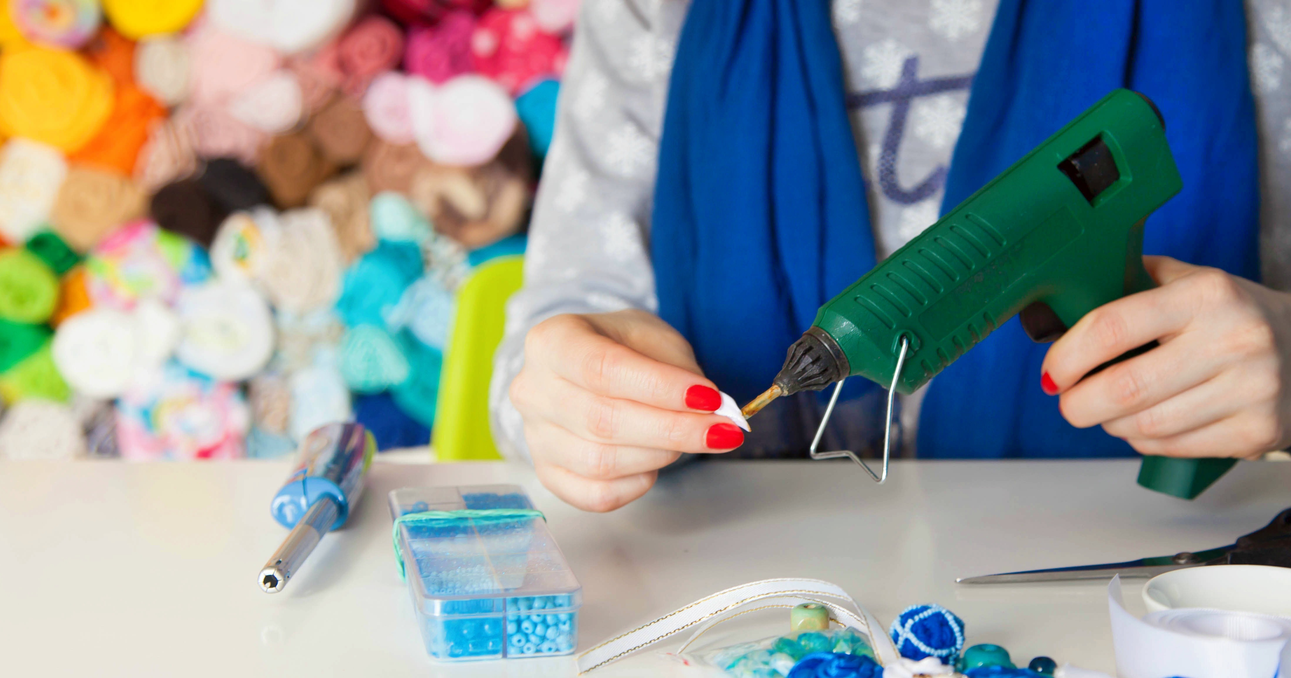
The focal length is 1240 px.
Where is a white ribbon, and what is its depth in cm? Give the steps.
Location: (739, 607)
Endpoints: (579, 656), (873, 615)
Span in pixels = √((873 - 579)² + (656 - 615)²) = 297 px
Real span ≈ 9.0 cm
Distance = focal length × real span / span in pixels = 1240 × 9.0 / 297 = 37.6 cm
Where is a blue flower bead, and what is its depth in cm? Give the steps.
Location: (928, 633)
Endpoints: (891, 628), (963, 638)
Span in pixels = √((963 - 891)² + (638 - 628)²) = 73 px
Real span ≈ 2.1 cm
Distance = focal length × real span / span in pixels = 1240 × 2.1 / 73 = 35.7 cm
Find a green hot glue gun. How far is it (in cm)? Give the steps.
Location: (1008, 268)
Endpoints: (749, 415), (1175, 171)
Span in pixels = √((1175 - 749)² + (415 - 171)²) = 491 px
Real span ≈ 17.2 cm
Distance = focal length × real span / span in pixels = 1240 × 17.2 / 491 = 43.4 cm
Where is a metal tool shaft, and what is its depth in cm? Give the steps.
Location: (298, 545)
Endpoints: (264, 589), (333, 500)
Span in pixels = √((333 - 264)² + (589 - 500)²) = 113 px
Real span ≈ 3.8 cm
Distance = focal length × real span / span in pixels = 1240 × 3.8 / 113 = 41.7 cm
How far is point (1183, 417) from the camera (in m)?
0.465
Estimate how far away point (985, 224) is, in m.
0.430
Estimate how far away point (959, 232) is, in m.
0.428
